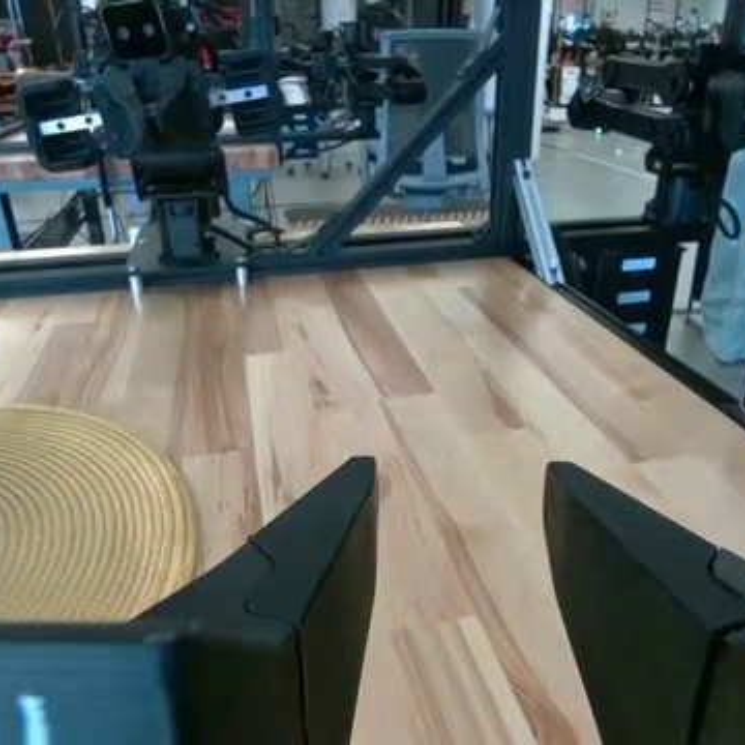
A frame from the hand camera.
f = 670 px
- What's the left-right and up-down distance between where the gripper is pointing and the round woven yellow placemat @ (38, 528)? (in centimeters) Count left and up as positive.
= 20.6, -13.6
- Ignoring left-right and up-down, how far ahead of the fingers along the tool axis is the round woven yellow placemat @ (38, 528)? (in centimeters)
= 20.2
